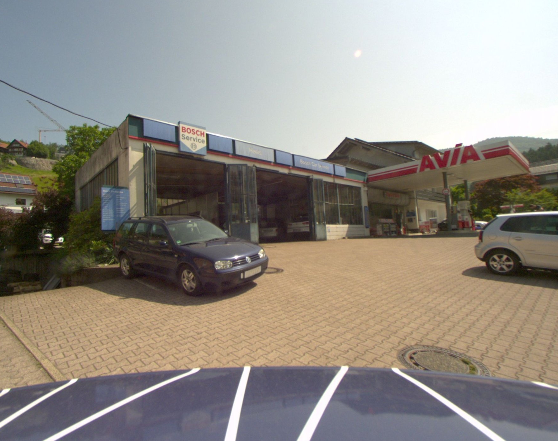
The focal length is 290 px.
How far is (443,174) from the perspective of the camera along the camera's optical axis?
795 inches

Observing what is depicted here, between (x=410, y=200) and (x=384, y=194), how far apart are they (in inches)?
210

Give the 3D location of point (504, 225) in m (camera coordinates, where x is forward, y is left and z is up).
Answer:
(7.30, -5.14, -0.12)

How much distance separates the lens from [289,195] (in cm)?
2391

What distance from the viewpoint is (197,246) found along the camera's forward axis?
6069 millimetres

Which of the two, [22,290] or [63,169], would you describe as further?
[63,169]

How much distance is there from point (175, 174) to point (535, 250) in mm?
13661

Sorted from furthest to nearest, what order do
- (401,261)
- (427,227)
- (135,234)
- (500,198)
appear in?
(500,198)
(427,227)
(401,261)
(135,234)

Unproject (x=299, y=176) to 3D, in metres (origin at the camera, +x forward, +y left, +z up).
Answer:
(16.27, -1.02, 2.42)

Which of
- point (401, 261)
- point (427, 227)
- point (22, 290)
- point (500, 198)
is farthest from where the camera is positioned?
point (500, 198)

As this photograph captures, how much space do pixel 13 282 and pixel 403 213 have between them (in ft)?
95.6

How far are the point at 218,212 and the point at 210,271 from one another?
931cm

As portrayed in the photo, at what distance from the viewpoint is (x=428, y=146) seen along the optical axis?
29736 mm

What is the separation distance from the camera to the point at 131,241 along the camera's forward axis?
6.41 m

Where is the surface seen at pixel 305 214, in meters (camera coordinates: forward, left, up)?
(25.75, -2.11, 0.56)

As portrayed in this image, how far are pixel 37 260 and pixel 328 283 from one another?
16.7m

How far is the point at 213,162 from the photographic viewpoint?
12.3m

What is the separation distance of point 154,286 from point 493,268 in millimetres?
7900

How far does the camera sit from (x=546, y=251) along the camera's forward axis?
6.68 metres

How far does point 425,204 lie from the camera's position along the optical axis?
32.7 m

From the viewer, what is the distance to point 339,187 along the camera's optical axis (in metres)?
22.4

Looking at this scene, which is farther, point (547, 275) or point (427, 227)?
point (427, 227)

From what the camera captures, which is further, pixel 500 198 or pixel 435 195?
pixel 500 198
